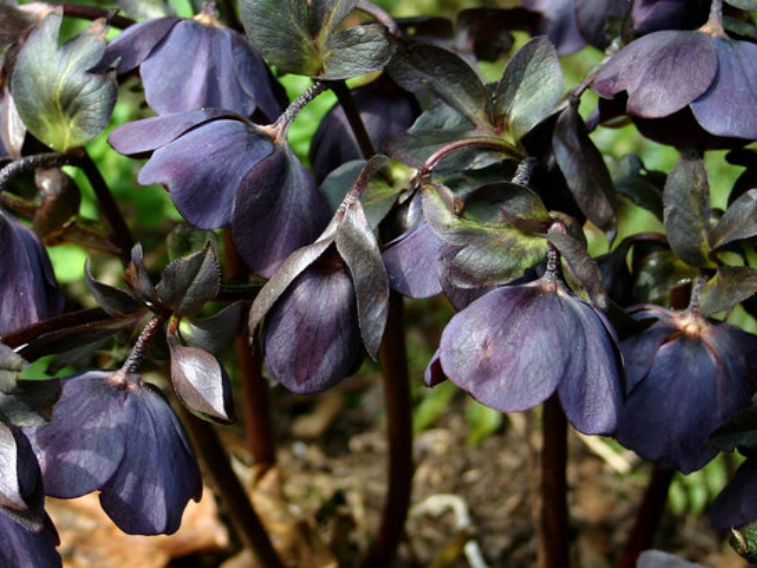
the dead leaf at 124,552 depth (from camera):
646 mm
